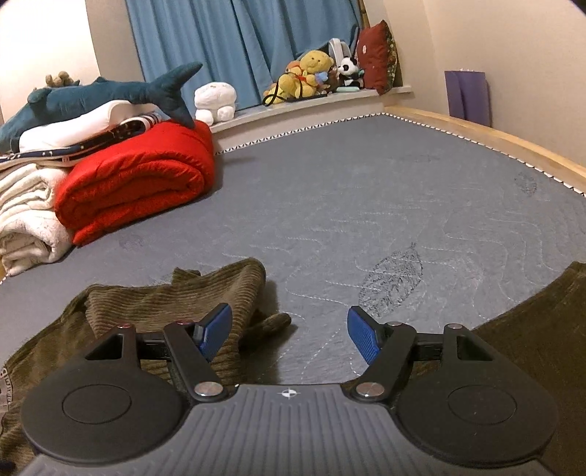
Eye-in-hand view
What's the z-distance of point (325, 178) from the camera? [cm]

69.8 cm

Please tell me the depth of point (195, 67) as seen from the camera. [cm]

71.7 cm

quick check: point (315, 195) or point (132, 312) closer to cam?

point (132, 312)

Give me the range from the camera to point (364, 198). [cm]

56.4 cm

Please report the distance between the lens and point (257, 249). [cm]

49.4 cm

